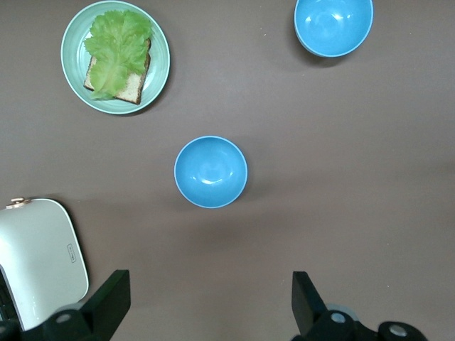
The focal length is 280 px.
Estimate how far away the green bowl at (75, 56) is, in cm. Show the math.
Physical size ~ 20.4 cm
Edge pixels: (61, 57), (169, 57)
Size in pixels = 169 - 61 = 108 px
Depth = focal length * physical size / size in pixels = 280 * 20.4 / 108 = 52.9 cm
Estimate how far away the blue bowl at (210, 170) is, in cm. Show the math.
Physical size ~ 13.7 cm
Edge pixels: (174, 171), (247, 171)
Size in pixels = 247 - 174 = 73 px
Depth = focal length * physical size / size in pixels = 280 * 13.7 / 73 = 52.5 cm
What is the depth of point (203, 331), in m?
0.619
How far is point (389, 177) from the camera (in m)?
0.563
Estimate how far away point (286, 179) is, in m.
0.566
